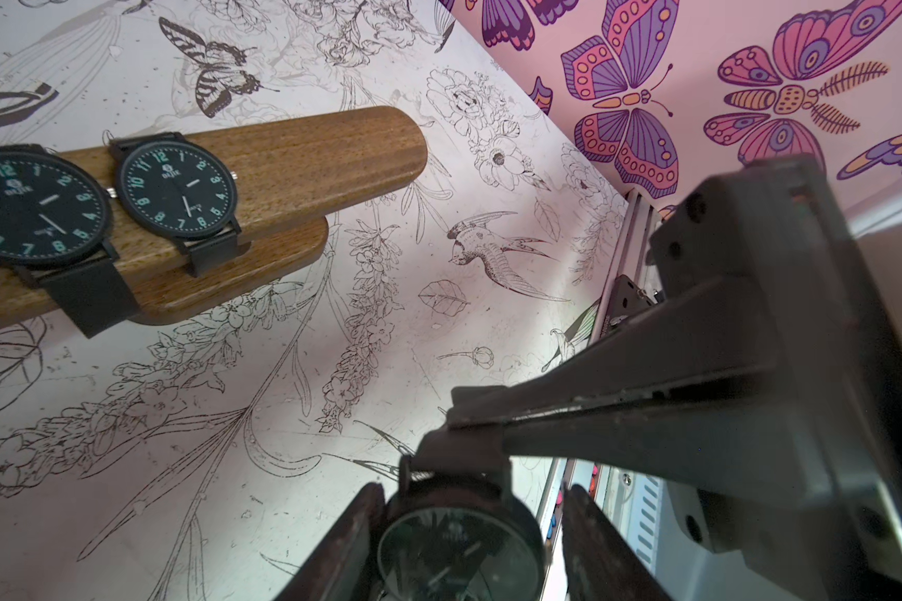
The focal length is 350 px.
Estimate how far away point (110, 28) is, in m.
0.253
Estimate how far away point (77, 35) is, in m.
0.240
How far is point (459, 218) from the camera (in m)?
0.359
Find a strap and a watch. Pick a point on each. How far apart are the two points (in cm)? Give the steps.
Strap: at (89, 291), depth ≈ 13.5 cm
Watch: at (175, 187), depth ≈ 15.1 cm
Offset in the image plane ≈ 4.7 cm
Depth offset = 15.1 - 13.5 = 1.6 cm
Straight-line distance = sqrt(offset in the image plane^2 + depth offset^2) = sqrt(4.7^2 + 1.6^2) = 5.0 cm
